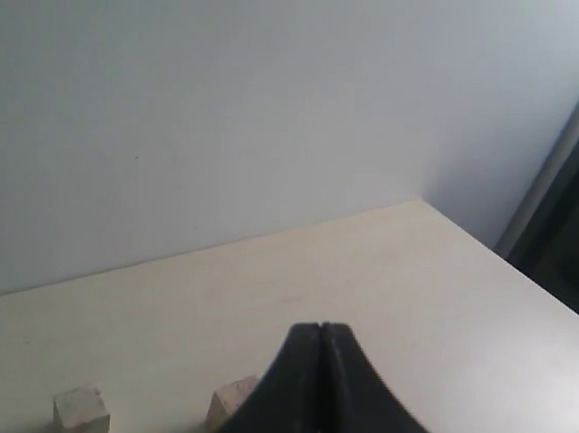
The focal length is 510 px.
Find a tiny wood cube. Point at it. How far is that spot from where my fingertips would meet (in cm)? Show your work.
Where the fingertips would meet: at (326, 361), depth ≈ 12.0 cm
Tiny wood cube: at (230, 396), depth ≈ 51.0 cm
Forward = object depth - fingertip depth = 51.0 - 12.0 = 39.0 cm
Right of the fingertips ≈ -9.0 cm
Down from the fingertips ≈ 13.8 cm
Distance = √(forward² + right² + down²) = √(39.0² + (-9.0)² + 13.8²) = 42.3 cm
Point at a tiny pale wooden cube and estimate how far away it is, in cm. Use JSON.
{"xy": [80, 411], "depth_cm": 46.6}
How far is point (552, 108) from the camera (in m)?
1.272
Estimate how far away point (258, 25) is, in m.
0.609
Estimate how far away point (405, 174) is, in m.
1.011
